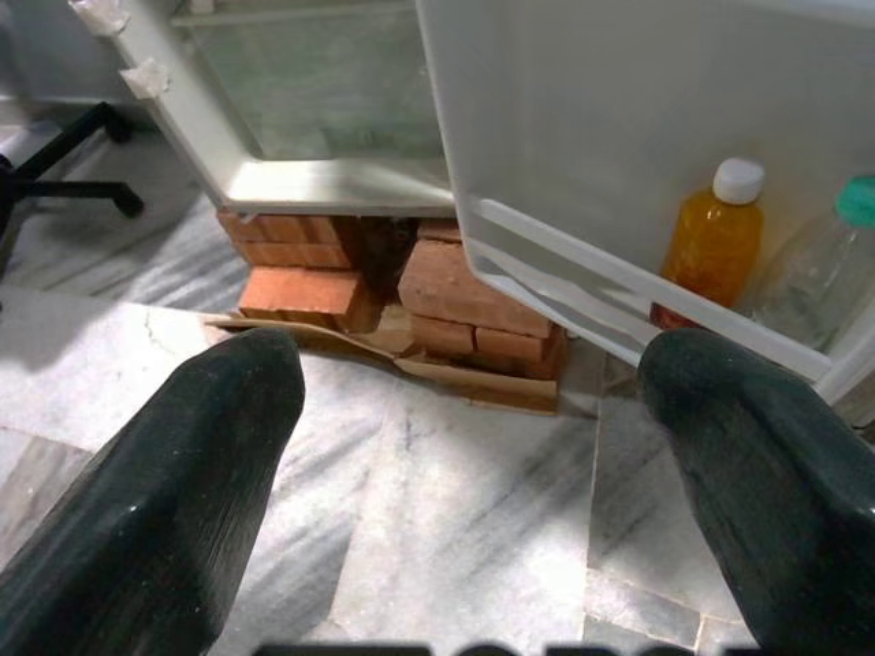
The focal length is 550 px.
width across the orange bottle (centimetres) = 5.6
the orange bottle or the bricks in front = orange bottle
